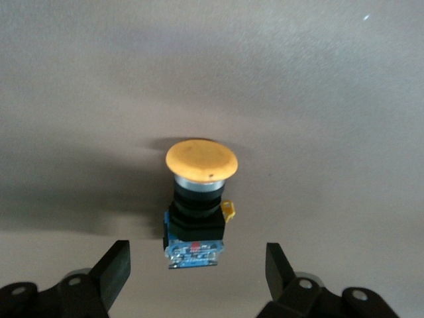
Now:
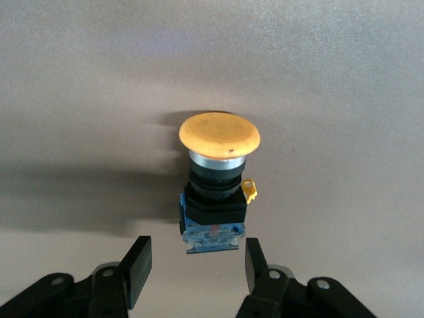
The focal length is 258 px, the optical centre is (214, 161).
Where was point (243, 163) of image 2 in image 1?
[222, 186]
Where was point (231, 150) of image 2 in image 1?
[211, 175]
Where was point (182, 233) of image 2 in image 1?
[165, 248]
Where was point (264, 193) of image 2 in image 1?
[242, 212]
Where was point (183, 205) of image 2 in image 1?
[167, 222]
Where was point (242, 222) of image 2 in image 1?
[220, 239]
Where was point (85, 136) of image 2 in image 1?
[78, 156]
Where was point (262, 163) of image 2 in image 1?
[241, 186]
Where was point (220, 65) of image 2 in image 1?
[205, 99]
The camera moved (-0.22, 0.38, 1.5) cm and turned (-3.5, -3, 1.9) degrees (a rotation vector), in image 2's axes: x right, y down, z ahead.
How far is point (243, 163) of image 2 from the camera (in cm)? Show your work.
In image 1: (222, 186)
Lens distortion: small
Without the rotation = (222, 186) rotated by (3.5, 3, -1.9) degrees = (236, 170)
Parallax in x = 236 − 243 = -7 px, too small to triangulate
Depth ≈ 12.3 cm
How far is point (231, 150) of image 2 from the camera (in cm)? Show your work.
In image 1: (211, 175)
Lens distortion: small
Without the rotation = (211, 175) rotated by (3.5, 3, -1.9) degrees = (225, 159)
Parallax in y = 159 − 150 = 9 px, too small to triangulate
Depth ≈ 11.0 cm
